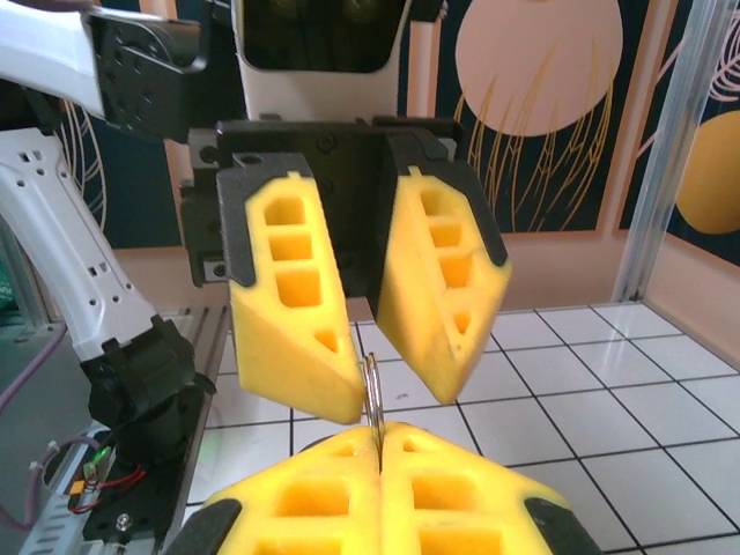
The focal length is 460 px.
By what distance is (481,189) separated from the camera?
13.9 centimetres

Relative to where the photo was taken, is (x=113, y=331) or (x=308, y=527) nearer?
(x=308, y=527)

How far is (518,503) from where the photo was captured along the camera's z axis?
62mm

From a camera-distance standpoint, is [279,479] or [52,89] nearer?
[279,479]

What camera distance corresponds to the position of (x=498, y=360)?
2.097 feet

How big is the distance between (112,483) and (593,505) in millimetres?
456

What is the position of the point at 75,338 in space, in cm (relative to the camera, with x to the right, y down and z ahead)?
(-25.5, 4.9, 39.3)

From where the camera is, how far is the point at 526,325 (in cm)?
72.2

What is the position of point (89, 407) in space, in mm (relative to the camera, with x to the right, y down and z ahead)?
(-257, 115, 416)

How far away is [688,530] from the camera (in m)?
0.41

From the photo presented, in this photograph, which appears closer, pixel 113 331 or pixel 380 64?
pixel 380 64

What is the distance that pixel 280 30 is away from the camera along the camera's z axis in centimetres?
13.2

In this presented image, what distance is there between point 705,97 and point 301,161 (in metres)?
0.81

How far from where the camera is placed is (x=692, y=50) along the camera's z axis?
678 mm

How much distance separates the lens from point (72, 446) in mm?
489

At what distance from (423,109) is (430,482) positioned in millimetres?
676

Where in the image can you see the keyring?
[376, 387]

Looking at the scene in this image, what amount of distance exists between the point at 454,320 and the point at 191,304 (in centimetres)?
72.2
